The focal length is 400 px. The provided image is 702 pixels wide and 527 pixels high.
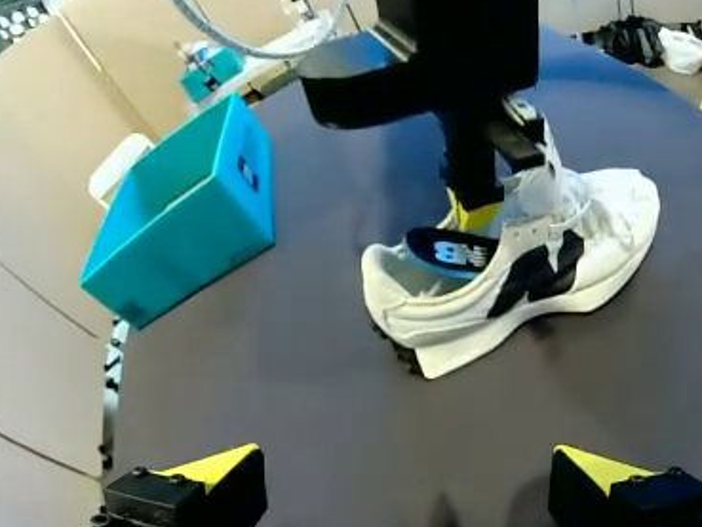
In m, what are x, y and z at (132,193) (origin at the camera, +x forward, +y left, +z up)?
(0.767, 0.473, 0.158)

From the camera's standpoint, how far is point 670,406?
0.723 ft

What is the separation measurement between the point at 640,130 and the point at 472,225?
13.94 inches

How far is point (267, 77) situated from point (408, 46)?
230.2 cm

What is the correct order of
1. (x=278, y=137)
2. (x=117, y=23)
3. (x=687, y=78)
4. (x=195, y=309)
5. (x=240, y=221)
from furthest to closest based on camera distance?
(x=117, y=23) → (x=687, y=78) → (x=278, y=137) → (x=195, y=309) → (x=240, y=221)

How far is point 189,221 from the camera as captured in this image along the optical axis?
0.507 metres

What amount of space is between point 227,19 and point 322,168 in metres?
2.089

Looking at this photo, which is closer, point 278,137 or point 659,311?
point 659,311

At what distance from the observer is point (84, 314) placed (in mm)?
1935

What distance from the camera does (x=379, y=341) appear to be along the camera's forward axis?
1.265 feet

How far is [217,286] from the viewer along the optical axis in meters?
0.574

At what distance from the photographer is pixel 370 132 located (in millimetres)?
656

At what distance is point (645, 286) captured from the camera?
0.289 m

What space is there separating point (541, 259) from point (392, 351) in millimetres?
165

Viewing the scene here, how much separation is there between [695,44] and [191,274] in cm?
267.5

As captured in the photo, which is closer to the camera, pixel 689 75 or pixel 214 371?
pixel 214 371

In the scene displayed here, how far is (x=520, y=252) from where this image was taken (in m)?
0.267

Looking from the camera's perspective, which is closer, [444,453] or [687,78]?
[444,453]

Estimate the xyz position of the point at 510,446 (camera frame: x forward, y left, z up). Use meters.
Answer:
(0.267, -0.120, -0.140)

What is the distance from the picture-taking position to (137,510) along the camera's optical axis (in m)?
0.064

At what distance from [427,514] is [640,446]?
0.174 meters

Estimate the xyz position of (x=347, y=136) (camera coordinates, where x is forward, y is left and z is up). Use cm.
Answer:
(68.1, 1.1, 22.3)

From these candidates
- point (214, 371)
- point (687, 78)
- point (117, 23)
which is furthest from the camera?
point (117, 23)
